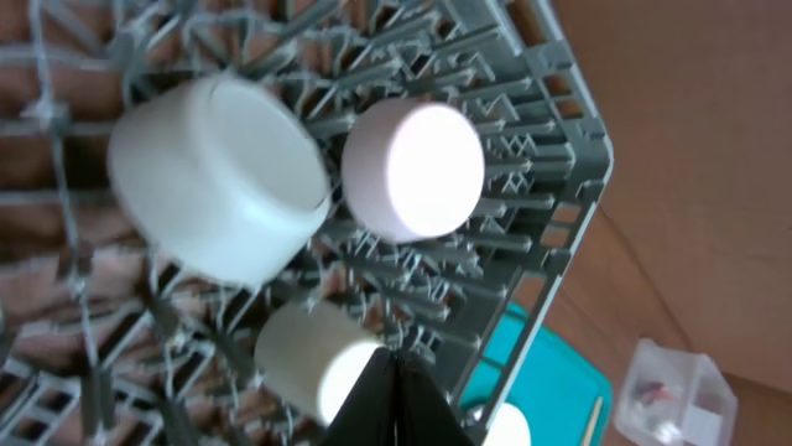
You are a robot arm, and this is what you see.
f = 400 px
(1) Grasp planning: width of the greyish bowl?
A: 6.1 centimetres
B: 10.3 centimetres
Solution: B
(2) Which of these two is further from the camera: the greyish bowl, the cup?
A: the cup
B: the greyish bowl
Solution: A
